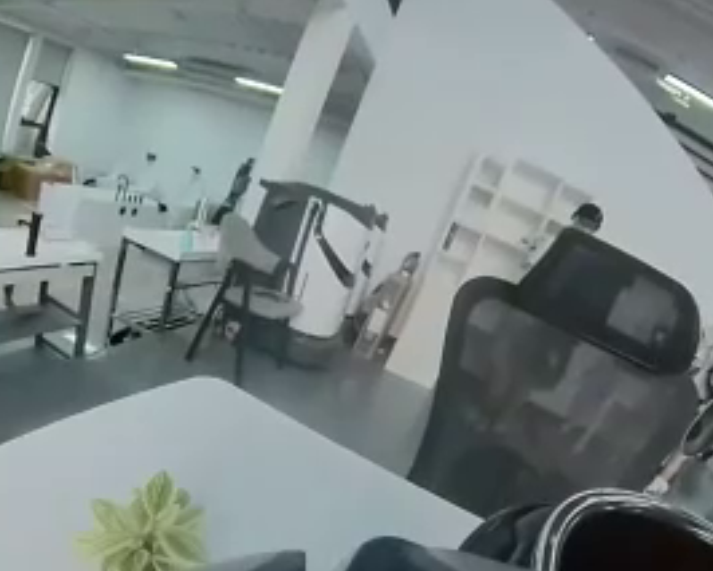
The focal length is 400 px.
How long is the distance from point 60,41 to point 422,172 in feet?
18.892

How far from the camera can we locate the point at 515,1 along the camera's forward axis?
3.246 m

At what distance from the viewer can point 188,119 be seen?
564.8 cm

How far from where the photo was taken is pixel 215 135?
559.2 centimetres

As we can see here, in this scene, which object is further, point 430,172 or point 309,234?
point 430,172

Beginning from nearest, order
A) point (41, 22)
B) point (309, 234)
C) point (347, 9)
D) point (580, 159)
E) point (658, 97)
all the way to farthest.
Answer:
1. point (309, 234)
2. point (347, 9)
3. point (580, 159)
4. point (41, 22)
5. point (658, 97)

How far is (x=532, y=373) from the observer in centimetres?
68.1

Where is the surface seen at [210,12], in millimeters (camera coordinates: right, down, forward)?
(-1600, -3132, 4085)

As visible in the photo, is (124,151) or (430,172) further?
(124,151)

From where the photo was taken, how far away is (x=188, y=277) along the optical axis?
2.424 metres

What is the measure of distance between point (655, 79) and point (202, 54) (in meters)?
6.849

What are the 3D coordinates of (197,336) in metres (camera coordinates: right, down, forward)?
(-0.847, 0.257, 2.046)

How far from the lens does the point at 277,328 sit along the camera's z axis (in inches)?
98.33

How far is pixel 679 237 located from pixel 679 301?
327.1 centimetres

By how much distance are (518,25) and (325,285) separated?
2944mm

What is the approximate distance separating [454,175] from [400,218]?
23.22 inches

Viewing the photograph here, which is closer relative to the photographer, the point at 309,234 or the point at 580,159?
the point at 309,234

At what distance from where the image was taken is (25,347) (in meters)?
1.719

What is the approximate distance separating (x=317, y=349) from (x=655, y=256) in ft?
9.637

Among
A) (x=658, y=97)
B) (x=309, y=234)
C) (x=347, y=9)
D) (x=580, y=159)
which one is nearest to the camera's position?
(x=309, y=234)

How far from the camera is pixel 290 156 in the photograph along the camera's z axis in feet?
9.520

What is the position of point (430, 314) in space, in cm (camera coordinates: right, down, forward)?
(58.2, 22.5, 316.2)

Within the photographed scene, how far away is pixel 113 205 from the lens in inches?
180.23
